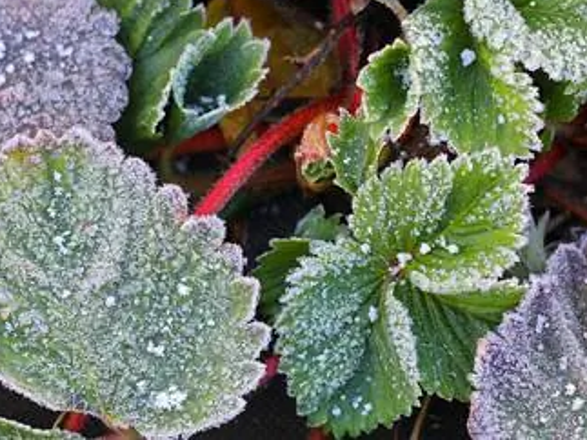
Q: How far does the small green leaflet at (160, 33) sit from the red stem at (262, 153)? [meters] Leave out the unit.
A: 0.03
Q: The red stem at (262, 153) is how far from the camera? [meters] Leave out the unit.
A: 0.41
